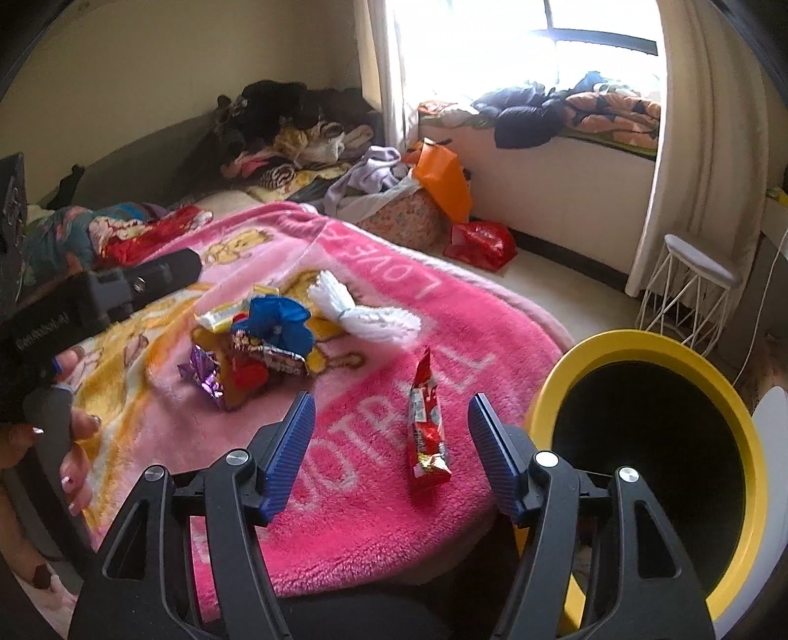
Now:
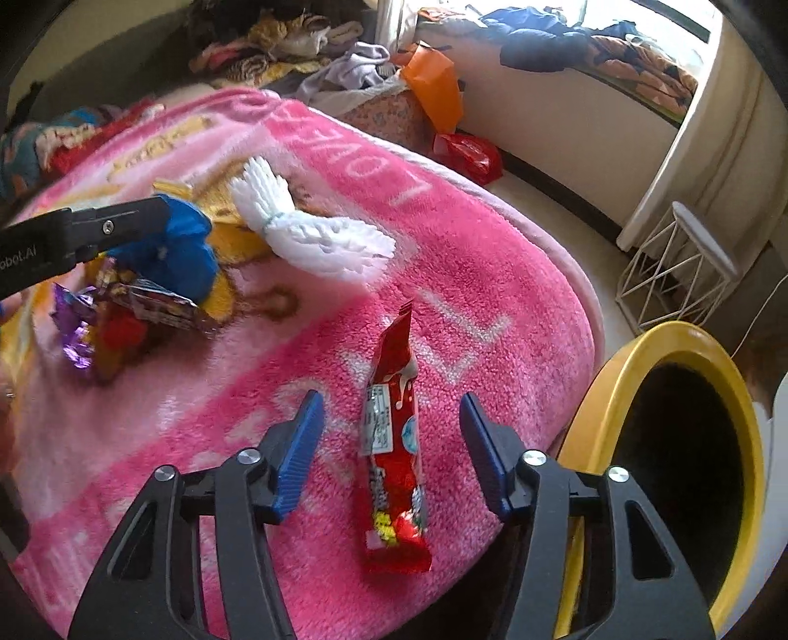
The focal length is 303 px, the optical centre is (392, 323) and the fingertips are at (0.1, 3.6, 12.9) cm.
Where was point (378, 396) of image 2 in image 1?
[416, 394]
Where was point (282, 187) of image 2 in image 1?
[344, 291]
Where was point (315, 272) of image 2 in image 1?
[375, 340]
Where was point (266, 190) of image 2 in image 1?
[335, 293]
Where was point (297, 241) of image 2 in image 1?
[363, 323]
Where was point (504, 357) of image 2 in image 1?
[491, 376]
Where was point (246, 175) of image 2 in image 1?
[319, 283]
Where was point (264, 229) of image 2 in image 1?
[339, 318]
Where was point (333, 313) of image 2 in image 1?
[388, 362]
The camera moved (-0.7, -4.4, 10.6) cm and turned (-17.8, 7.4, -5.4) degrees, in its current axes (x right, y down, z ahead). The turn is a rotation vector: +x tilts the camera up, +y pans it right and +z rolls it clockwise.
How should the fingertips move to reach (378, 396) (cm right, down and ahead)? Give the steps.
Match in image 1: (416, 394)
Lens distortion: small
With the camera's turn undone = (416, 394) rotated by (17.8, -7.4, 5.4) degrees = (374, 299)
Parallax in y = 299 - 396 = -97 px
Pixels from centre = 299 - 323 = -24 px
Depth = (focal length · move down - pixels from centre · move ahead) / parallax = (303 · (-4.4) - (-24) · 10.6) / (-97) = (-1333.2 - (-254.4)) / (-97) = -1078.8 / (-97) = 11.1 cm
Right of the camera = (x - centre x) · depth / focal length = (378 - 392) · 11.1 / 303 = -0.5 cm
Down from the camera = (y - centre y) · depth / focal length = (396 - 323) · 11.1 / 303 = 2.7 cm
Offset = (right, down, depth) - fingertips = (-0.5, 2.7, 11.1) - (0.1, 3.6, 12.9) = (-0.6, -0.9, -1.8) cm
Between the fingers? maybe
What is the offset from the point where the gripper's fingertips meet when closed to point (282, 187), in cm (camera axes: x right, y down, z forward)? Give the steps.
Match in image 1: (344, 291)
Lens distortion: too large to triangulate
Estimated depth ≈ 18.4 cm
Right of the camera ≈ -7.6 cm
Down from the camera ≈ -9.4 cm
Offset = (right, down, depth) - fingertips = (-7.6, -9.4, 18.4) - (0.1, 3.6, 12.9) = (-7.7, -13.0, 5.5) cm
Between the fingers? no
